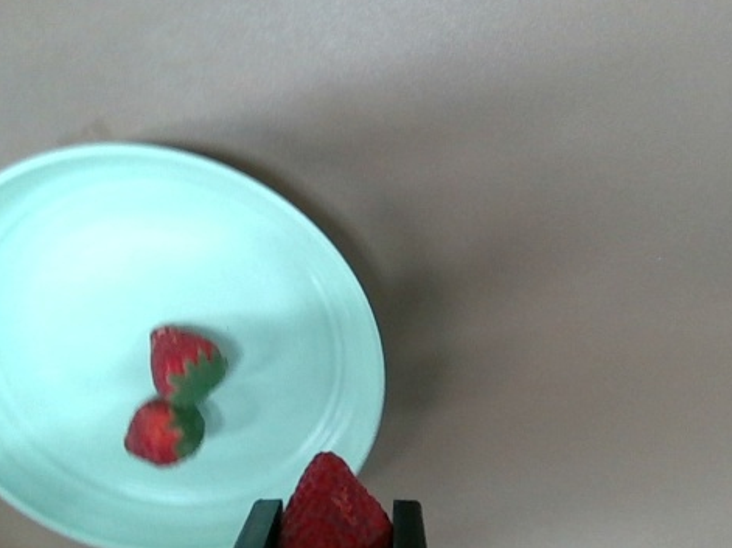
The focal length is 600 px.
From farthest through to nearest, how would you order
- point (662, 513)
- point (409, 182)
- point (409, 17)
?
1. point (662, 513)
2. point (409, 182)
3. point (409, 17)

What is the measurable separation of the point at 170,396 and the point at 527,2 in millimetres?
214

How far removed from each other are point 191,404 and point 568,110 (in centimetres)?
20.8

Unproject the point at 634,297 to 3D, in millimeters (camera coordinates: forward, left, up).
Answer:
(271, -122, -11)

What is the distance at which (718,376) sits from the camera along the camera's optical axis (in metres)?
0.285

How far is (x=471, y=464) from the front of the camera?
0.991 feet

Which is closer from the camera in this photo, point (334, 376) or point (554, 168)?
point (554, 168)

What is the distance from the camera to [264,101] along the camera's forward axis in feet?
0.800

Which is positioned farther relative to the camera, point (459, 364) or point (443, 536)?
point (443, 536)

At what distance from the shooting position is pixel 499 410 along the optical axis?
29.1cm

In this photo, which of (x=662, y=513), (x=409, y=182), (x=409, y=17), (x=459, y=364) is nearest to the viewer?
(x=409, y=17)

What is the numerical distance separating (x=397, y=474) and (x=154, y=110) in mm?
205

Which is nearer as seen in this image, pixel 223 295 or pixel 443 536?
pixel 223 295

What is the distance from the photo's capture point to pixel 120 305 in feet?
0.872

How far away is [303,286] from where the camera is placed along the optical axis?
26.1 centimetres

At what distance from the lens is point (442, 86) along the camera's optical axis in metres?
0.242

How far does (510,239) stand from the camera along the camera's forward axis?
263 mm

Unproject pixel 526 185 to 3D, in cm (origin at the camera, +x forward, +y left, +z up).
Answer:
(25.5, -6.7, 3.7)

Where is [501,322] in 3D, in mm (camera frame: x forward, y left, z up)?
(275, -62, -22)

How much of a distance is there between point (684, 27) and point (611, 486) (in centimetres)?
21.9

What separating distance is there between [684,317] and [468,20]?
0.539 ft

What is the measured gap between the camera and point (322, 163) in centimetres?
25.2

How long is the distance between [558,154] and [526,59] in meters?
0.040
